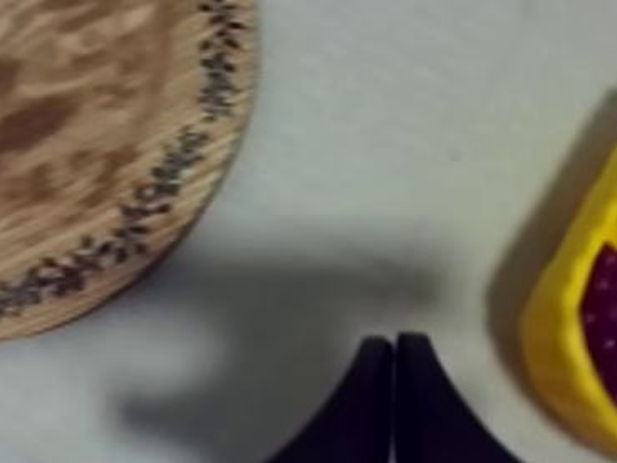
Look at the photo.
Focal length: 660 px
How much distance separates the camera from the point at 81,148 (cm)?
About 31.8 cm from the camera.
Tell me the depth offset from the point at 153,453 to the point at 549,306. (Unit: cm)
-5.5 cm, approximately.
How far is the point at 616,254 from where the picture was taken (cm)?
It's roughly 30.2 cm from the lens.
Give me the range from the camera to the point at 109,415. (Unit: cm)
About 29.6 cm.
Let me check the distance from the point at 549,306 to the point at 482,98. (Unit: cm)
Close to 14.7 cm.
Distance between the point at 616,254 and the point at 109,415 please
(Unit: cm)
Somewhere around 26.2 cm.
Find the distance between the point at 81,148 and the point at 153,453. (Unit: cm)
I get 15.4 cm.
